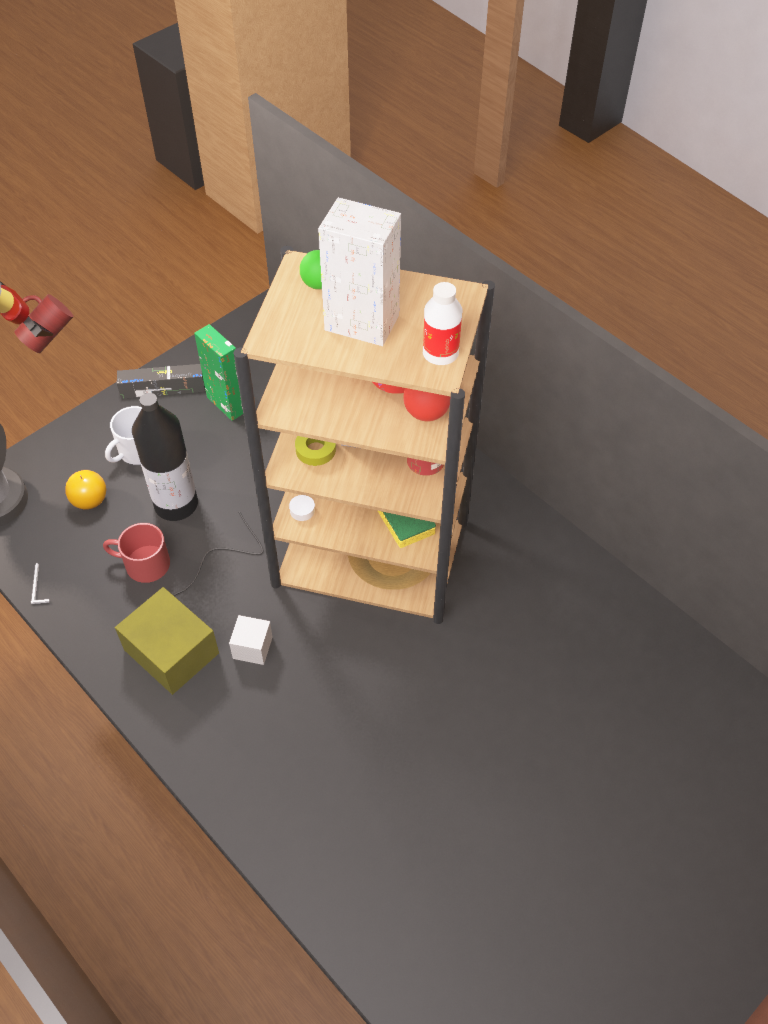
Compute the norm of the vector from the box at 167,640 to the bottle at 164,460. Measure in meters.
0.33 m.
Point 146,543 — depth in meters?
2.06 m.
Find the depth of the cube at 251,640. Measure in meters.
1.88 m.
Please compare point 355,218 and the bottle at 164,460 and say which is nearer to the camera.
Point 355,218.
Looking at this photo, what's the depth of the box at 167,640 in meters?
1.85 m.
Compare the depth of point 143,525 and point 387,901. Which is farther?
Point 143,525.
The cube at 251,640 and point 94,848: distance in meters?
0.88 m.
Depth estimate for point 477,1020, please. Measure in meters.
1.58 m.
